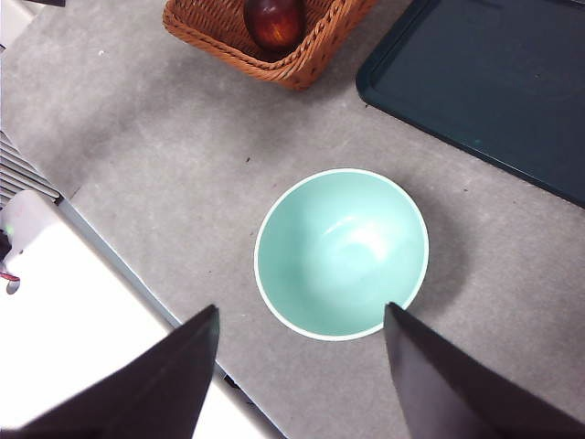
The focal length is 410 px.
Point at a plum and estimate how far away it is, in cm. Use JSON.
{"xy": [272, 20], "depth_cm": 37.8}
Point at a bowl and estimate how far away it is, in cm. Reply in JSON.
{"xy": [340, 253], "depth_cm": 33.5}
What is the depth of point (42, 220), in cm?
46.3
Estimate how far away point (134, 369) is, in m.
0.085
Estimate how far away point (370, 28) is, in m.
0.405
